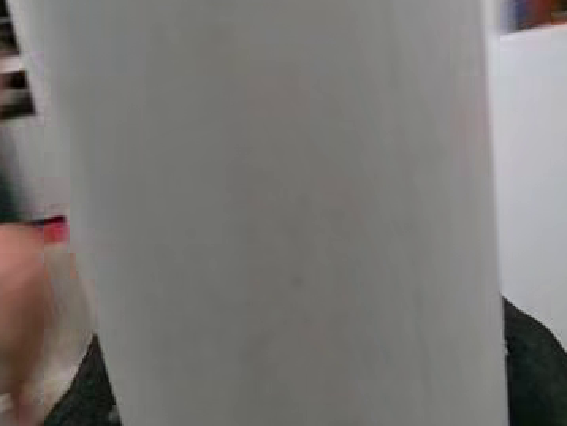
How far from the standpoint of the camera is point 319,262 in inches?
2.17

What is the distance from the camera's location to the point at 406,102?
57 mm

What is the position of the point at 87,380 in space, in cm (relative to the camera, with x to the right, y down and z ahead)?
(-2.1, 1.8, 6.7)

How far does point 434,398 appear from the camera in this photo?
0.055 m

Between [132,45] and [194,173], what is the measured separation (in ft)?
0.038

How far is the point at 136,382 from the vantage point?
0.182ft

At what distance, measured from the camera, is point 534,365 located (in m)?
0.067

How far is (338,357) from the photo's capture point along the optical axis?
0.175ft

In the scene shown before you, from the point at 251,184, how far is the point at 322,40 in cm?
1.3

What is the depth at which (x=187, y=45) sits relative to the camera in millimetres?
52

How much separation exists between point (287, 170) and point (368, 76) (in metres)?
0.010

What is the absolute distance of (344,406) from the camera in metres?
0.053

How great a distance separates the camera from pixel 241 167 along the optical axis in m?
0.054

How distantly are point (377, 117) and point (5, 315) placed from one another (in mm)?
948

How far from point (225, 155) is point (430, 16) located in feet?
0.071

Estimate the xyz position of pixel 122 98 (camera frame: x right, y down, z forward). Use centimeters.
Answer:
(-1.4, -1.0, 5.5)

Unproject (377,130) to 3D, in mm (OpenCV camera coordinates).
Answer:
(8, -7, 56)
